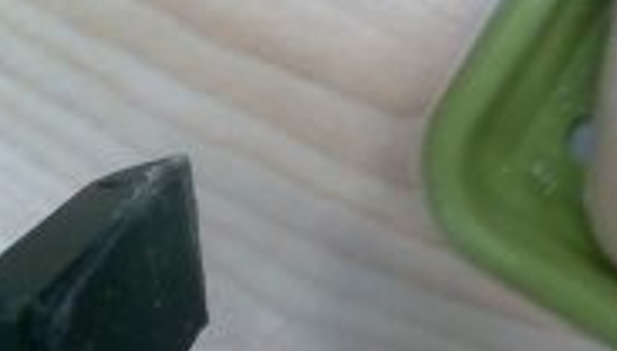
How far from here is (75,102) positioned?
0.576ft

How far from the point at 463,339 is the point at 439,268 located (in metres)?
0.018

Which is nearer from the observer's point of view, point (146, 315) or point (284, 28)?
point (146, 315)

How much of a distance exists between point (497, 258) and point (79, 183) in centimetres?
10.1

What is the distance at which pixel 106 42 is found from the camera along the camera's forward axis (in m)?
0.172

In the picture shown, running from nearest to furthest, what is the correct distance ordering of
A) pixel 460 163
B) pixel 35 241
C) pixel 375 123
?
pixel 35 241 → pixel 460 163 → pixel 375 123

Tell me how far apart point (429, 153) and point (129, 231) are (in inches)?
2.21

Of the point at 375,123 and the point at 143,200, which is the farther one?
the point at 375,123

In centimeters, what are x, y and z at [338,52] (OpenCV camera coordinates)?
(0.7, -2.6, 15.9)

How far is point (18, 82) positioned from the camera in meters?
0.178

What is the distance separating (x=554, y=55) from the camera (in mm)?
135

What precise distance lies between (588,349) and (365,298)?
0.053 meters

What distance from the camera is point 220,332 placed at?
0.179 metres

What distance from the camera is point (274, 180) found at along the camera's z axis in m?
0.168

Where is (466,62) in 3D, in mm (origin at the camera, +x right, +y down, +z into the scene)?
(26, -19, 119)

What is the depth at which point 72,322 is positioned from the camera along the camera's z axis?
0.225ft

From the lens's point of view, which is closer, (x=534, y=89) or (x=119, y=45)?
(x=534, y=89)

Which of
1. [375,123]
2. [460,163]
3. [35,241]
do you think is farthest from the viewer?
[375,123]

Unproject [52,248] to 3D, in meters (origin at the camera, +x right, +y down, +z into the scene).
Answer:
(-0.023, 0.007, 0.075)

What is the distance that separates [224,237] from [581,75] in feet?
0.286

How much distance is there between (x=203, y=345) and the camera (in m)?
0.180

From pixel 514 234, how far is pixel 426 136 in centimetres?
2.3

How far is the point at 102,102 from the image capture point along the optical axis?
174 mm
